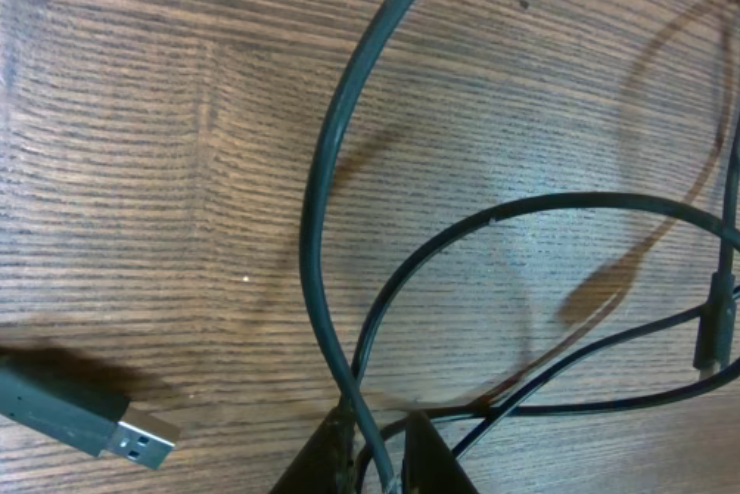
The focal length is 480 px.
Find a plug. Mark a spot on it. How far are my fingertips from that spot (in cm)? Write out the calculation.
Where the fingertips would meet: pixel (379, 433), depth: about 9.5 cm
Plug: pixel (83, 415), depth: about 9.8 cm
Ahead = object depth - fingertip depth = 9.8 - 9.5 = 0.3 cm
Right of the fingertips: about -6.1 cm
Down from the fingertips: about -0.3 cm
Total distance = sqrt(ahead^2 + right^2 + down^2) = sqrt(0.3^2 + (-6.1)^2 + (-0.3)^2) = 6.1 cm
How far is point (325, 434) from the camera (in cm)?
7.9
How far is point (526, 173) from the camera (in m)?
0.143
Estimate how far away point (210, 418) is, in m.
0.123
